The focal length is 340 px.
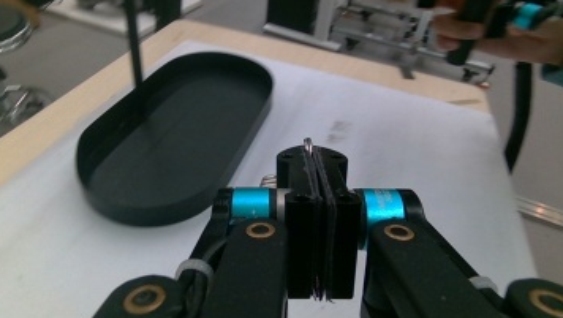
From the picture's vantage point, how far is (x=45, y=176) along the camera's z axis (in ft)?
1.101

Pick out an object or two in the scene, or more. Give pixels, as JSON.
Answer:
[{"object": "thin metal ring", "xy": [307, 143]}]

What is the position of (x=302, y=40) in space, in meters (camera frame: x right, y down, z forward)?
(0.136, -0.754, 2.185)

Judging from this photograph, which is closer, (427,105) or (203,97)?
(203,97)

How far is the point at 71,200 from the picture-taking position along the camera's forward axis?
0.319 metres

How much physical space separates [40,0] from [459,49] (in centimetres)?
35.5

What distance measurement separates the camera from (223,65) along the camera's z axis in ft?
1.642

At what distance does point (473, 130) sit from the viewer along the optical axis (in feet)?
1.591

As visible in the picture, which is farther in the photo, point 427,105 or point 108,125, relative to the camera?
point 427,105

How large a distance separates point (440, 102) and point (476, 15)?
0.784 feet

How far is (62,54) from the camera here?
1.768 metres

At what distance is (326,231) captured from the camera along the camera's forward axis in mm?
82

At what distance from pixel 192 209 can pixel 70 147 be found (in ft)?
0.546

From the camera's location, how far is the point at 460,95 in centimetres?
57.7

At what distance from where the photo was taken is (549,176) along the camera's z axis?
1478 mm

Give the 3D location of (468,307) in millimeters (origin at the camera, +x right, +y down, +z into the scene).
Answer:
(26, 21, 48)

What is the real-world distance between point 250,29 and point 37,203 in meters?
2.184

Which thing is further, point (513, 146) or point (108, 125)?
point (513, 146)
